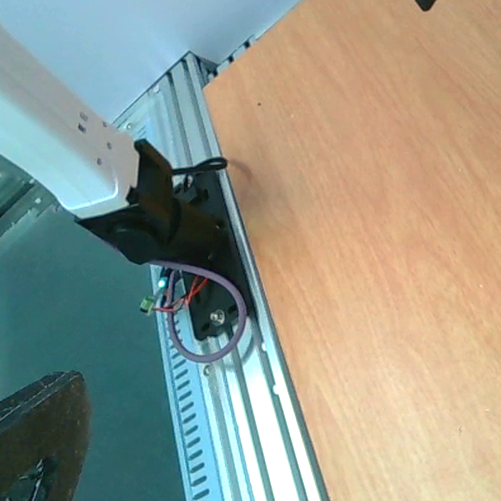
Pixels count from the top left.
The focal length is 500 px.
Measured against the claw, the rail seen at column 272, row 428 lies left.
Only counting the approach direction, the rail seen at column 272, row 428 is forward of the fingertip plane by 22.6 centimeters.
